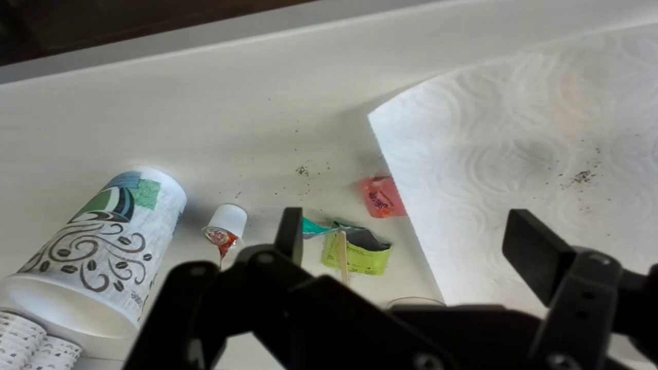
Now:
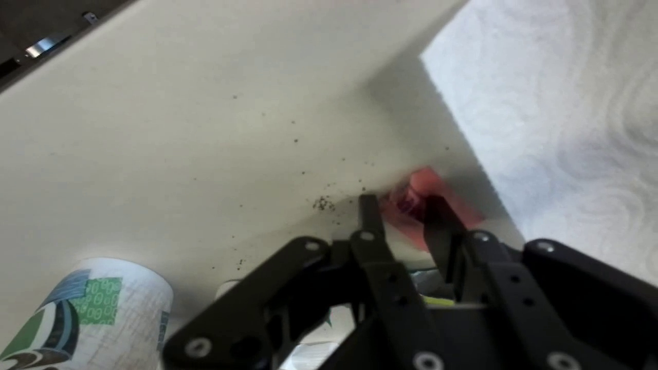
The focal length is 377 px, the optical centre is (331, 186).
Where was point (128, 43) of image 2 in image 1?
[220, 58]
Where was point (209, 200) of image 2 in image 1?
[233, 150]
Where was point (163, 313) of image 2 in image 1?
[179, 213]
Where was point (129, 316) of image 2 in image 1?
[162, 208]
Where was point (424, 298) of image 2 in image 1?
[349, 243]
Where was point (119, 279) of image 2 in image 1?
[159, 183]
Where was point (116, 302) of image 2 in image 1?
[156, 197]
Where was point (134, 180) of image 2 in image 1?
[192, 126]
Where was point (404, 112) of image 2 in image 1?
[360, 133]
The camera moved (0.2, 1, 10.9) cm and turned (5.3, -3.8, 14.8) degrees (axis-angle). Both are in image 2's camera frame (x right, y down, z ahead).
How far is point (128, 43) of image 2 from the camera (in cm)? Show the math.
In image 1: (220, 58)
Lens distortion: small
Corrected for the turn = (220, 58) rotated by (-5.3, 3.8, -14.8) degrees = (225, 125)
Disparity in x = 225 - 128 = 97 px
Pixels from centre = 225 - 331 = -106 px
Depth = (focal length * move right - pixels from centre * move ahead) / disparity = (377 * 0.2 - (-106) * 10.9) / 97 = (75.4 - (-1155.4)) / 97 = 1230.8 / 97 = 12.7 cm
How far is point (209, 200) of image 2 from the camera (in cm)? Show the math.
In image 1: (233, 150)
Lens distortion: small
Corrected for the turn = (233, 150) rotated by (-5.3, 3.8, -14.8) degrees = (258, 207)
Disparity in x = 258 - 209 = 49 px
Pixels from centre = 258 - 331 = -73 px
Depth = (focal length * move right - pixels from centre * move ahead) / disparity = (377 * 0.2 - (-73) * 10.9) / 49 = (75.4 - (-795.7)) / 49 = 871.1 / 49 = 17.8 cm
